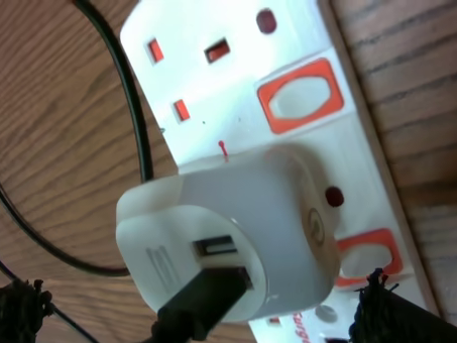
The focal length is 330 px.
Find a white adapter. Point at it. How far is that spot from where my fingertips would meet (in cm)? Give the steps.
Where the fingertips would meet: pixel (201, 300), depth ≈ 9.5 cm
White adapter: pixel (235, 213), depth ≈ 7.9 cm
Forward = object depth - fingertip depth = 7.9 - 9.5 = -1.6 cm
Right of the fingertips ≈ 0.8 cm
Down from the fingertips ≈ -2.7 cm
Total distance = √(forward² + right² + down²) = √((-1.6)² + 0.8² + (-2.7)²) = 3.2 cm
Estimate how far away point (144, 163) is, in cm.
16.7
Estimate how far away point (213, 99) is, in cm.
10.7
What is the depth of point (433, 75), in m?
0.096
